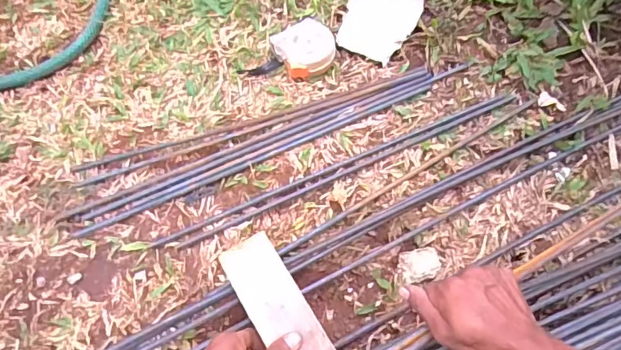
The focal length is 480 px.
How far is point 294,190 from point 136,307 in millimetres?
238

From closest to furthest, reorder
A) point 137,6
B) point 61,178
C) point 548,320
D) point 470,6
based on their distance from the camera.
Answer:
1. point 548,320
2. point 61,178
3. point 470,6
4. point 137,6

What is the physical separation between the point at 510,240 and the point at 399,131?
201 mm

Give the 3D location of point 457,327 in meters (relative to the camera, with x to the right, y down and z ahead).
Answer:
(0.127, 0.132, 0.412)

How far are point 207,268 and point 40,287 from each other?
204 millimetres

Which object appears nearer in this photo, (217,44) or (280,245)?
(280,245)

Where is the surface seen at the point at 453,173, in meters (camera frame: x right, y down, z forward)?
(0.189, -0.002, 0.631)

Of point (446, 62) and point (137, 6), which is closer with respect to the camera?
point (446, 62)

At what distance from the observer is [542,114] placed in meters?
0.68

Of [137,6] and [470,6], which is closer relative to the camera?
[470,6]

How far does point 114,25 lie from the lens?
0.80 m

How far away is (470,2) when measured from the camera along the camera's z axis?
734 millimetres

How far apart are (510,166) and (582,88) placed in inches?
6.77

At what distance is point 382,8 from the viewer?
72.7cm

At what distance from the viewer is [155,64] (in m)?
0.74

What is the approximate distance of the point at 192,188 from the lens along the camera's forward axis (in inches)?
24.94

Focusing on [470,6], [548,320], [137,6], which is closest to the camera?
[548,320]

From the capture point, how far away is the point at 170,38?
2.512 feet

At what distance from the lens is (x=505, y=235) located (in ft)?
2.00

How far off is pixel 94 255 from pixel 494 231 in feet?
1.67

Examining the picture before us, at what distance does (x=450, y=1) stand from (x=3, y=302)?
2.413 ft

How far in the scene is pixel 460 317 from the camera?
41.3 centimetres

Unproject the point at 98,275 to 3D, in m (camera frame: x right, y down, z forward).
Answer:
(-0.262, 0.124, 0.589)
